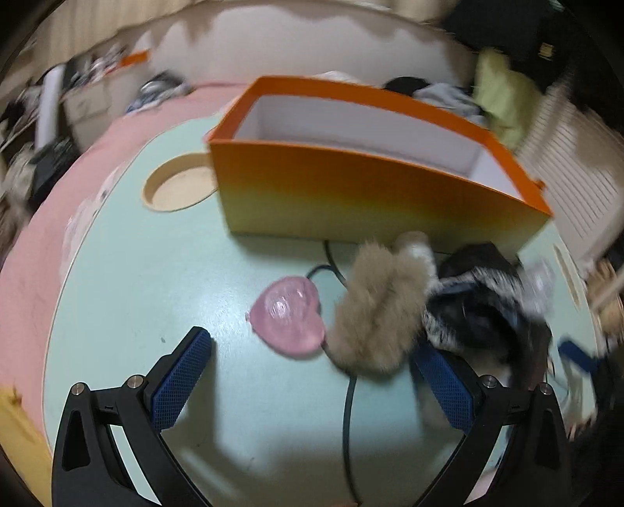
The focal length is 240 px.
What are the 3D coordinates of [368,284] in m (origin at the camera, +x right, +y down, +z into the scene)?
(0.024, 0.009, 0.096)

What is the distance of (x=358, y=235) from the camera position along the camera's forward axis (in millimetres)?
146

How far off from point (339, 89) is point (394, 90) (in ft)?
3.753

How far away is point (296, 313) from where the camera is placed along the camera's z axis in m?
0.116

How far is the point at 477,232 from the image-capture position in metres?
0.131

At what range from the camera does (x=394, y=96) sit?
17.0cm

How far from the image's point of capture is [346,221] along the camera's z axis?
134 millimetres

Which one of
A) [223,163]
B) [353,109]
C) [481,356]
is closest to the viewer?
[481,356]

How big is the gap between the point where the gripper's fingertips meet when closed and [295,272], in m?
0.032

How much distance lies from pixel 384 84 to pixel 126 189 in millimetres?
1393

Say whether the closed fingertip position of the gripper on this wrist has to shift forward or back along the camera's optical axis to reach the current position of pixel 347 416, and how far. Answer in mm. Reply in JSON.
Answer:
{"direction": "back", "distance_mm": 31}

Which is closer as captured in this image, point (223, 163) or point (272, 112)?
point (223, 163)

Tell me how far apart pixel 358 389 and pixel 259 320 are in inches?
2.39

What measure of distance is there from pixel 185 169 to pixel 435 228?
0.221 metres

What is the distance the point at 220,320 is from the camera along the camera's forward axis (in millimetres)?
120

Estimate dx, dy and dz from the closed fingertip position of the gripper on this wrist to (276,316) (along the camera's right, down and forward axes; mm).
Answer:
(-16, -8, -16)

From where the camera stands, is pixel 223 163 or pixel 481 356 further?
pixel 223 163

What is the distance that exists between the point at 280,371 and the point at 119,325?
10.2 centimetres

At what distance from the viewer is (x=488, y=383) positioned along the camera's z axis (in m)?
0.060

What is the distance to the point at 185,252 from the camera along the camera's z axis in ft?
0.458

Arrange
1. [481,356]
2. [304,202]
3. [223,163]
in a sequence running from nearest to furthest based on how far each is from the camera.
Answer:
[481,356]
[223,163]
[304,202]

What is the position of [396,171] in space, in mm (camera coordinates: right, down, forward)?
(40, -42, 101)

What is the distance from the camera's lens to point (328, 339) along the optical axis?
0.346ft

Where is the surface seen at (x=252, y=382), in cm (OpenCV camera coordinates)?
(-2.8, 5.9, 10.4)

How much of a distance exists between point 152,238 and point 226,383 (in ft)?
0.367

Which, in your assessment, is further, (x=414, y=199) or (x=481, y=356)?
(x=414, y=199)

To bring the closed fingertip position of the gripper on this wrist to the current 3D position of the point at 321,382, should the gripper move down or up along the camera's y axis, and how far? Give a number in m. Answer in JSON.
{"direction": "down", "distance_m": 0.025}
